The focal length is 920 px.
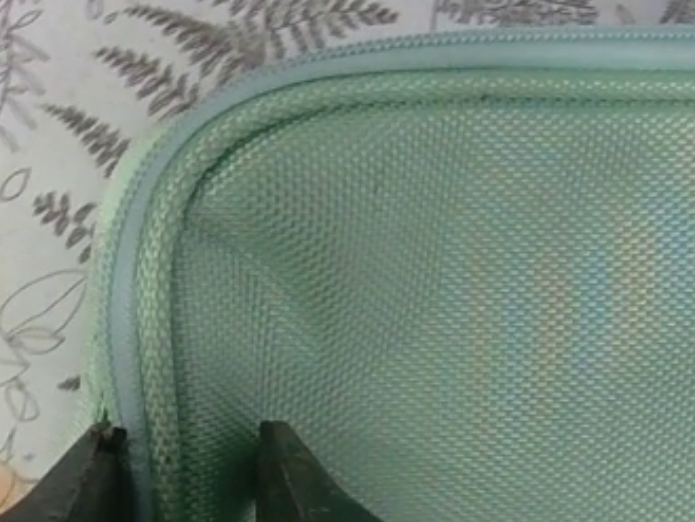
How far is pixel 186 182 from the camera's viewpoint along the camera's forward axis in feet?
0.441

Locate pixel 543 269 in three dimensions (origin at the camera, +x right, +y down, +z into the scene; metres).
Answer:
(0.033, 0.002, 0.164)

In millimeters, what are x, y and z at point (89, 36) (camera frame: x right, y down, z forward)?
(-62, -54, 216)

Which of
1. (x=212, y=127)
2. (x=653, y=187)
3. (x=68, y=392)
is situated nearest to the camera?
(x=212, y=127)

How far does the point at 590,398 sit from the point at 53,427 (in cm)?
12.5

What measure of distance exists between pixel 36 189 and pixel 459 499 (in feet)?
0.399

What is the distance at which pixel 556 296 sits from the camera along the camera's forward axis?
0.541ft

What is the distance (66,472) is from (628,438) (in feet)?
0.341

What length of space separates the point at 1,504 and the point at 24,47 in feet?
0.364

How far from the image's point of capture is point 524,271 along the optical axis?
0.534 feet

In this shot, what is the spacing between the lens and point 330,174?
0.147m

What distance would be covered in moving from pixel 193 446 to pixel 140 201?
3.8 cm

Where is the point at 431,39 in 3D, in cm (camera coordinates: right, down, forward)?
(1.3, -3.5, 15.2)

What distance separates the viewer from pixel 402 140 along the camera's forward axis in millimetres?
151

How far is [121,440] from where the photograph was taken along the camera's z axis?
128 mm

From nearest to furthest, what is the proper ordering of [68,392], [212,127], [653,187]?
[212,127]
[653,187]
[68,392]

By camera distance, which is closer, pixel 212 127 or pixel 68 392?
pixel 212 127

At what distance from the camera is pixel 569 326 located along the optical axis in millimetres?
166

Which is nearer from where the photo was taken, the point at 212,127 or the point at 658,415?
the point at 212,127

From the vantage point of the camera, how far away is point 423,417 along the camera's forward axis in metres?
0.159

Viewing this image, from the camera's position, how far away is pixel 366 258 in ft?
0.498

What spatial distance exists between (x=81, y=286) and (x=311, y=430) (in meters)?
0.092
